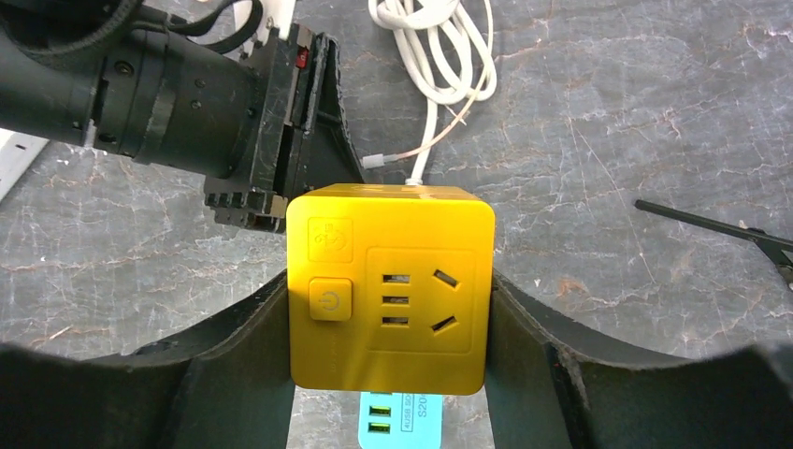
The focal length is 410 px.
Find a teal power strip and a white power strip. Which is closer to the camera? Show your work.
Teal power strip: pixel (400, 416), depth ≈ 23.6 cm
White power strip: pixel (21, 145), depth ≈ 29.8 cm
Comparison: 23.6 < 29.8
Closer: teal power strip
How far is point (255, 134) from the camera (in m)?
0.176
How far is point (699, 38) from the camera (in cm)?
29.5
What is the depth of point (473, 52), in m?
0.300
